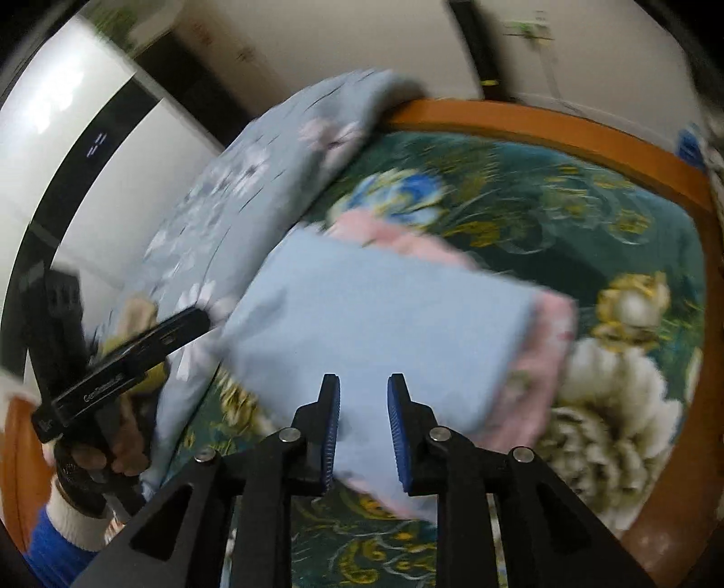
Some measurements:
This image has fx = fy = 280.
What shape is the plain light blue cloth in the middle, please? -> Roughly rectangular
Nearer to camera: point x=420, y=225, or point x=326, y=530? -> point x=326, y=530
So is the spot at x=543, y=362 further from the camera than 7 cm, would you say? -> yes
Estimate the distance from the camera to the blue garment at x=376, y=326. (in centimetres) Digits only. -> 21.3
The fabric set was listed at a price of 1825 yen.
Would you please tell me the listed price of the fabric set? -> The fabric set was listed at 1825 yen.
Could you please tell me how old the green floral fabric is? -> Sorry, I can't tell its age.
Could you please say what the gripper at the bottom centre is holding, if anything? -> Its jaws are open and it doesn't appear to be holding anything.
